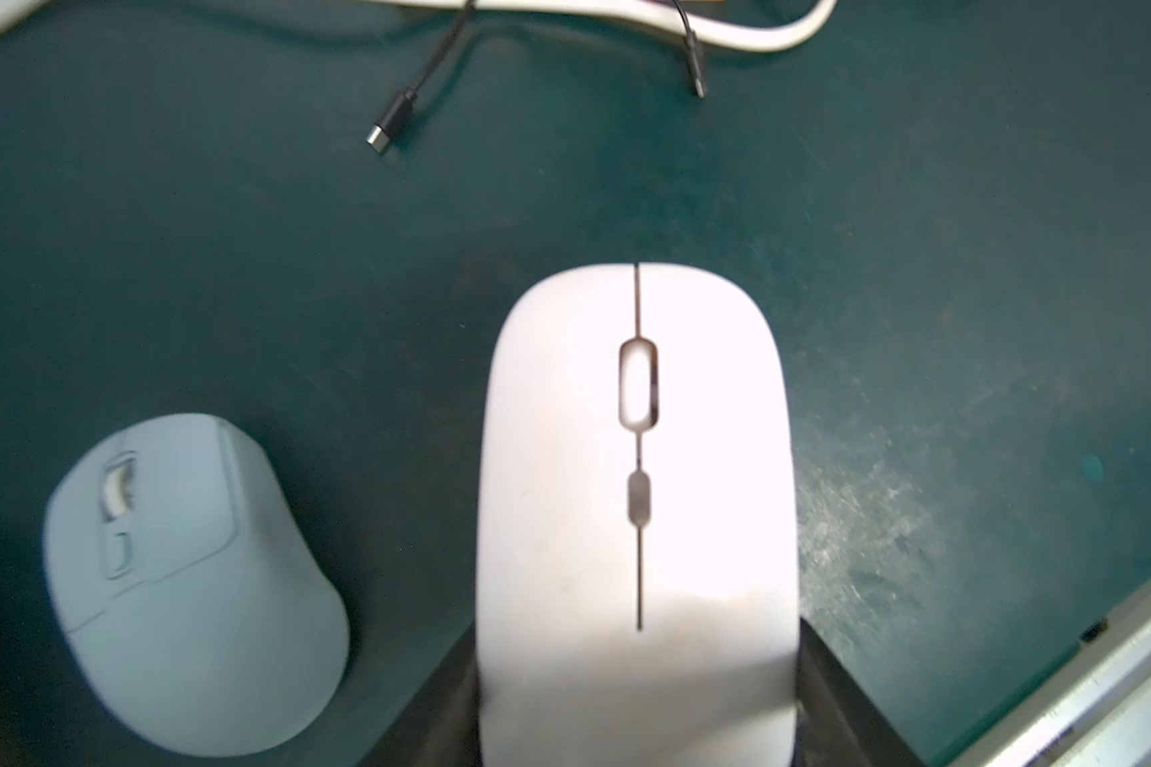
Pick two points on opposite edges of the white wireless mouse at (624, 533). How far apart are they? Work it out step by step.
True span ≈ 5.6 cm
Edge pixels: (478, 533), (796, 533)
Span in pixels = 796 − 478 = 318 px
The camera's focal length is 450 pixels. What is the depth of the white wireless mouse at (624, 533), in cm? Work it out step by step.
Depth = focal length × true span ÷ span in pixels = 450 × 5.6 ÷ 318 = 7.9 cm
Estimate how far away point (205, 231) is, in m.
0.17
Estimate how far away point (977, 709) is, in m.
0.19
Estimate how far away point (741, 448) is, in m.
0.08
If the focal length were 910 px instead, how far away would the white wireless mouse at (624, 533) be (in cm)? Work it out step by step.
Depth = focal length × true span ÷ span in pixels = 910 × 5.6 ÷ 318 = 16.0 cm
